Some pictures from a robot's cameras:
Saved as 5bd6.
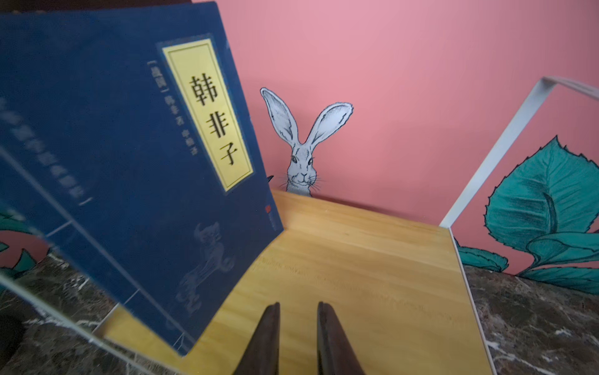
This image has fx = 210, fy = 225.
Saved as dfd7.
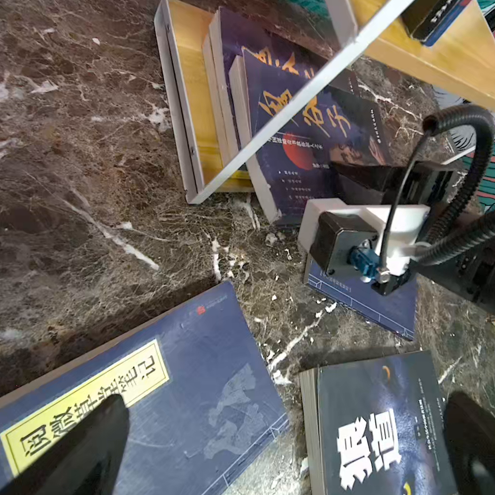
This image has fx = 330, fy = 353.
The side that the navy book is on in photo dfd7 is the right.
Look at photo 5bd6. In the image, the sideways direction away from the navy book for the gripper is right.
